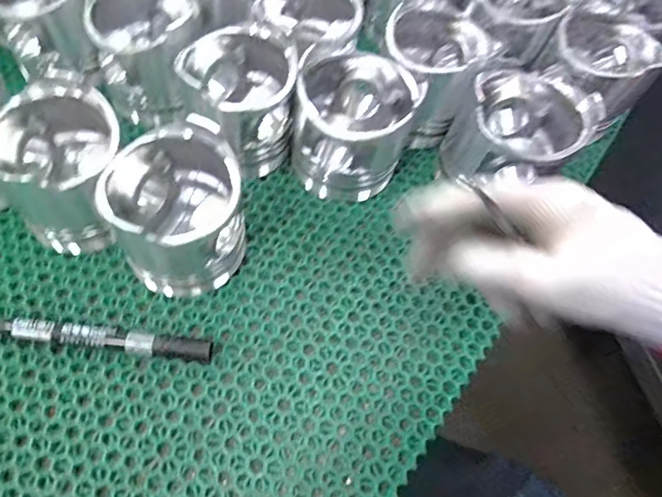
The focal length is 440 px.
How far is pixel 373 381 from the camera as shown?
313 mm

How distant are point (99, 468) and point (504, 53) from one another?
476 mm

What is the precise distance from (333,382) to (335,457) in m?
0.049

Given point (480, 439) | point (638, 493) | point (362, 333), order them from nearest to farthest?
point (362, 333)
point (638, 493)
point (480, 439)

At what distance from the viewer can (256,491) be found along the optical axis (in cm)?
26.7

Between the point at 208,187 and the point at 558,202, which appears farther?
the point at 208,187

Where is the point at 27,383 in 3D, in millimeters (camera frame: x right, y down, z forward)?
(-206, 91, 275)

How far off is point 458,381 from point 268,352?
0.138 meters

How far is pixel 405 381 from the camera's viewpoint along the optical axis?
0.317 meters

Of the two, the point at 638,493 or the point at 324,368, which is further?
the point at 638,493

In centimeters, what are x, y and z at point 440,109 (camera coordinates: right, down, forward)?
(9.1, -11.6, 39.8)

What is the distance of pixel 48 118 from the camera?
31.8 centimetres

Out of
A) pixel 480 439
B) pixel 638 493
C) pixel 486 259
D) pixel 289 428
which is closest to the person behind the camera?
pixel 486 259

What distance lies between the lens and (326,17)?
1.423ft

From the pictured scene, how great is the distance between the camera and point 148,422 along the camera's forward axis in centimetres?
27.5

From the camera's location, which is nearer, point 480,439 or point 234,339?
point 234,339

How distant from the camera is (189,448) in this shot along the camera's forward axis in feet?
0.893

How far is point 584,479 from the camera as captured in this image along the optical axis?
2.328 ft

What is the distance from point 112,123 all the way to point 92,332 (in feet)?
0.470

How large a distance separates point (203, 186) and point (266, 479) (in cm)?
21.1

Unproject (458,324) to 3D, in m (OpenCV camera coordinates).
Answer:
(0.095, 0.059, 0.344)

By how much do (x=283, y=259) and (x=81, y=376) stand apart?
0.167 m

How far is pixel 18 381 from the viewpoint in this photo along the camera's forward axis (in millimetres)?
275
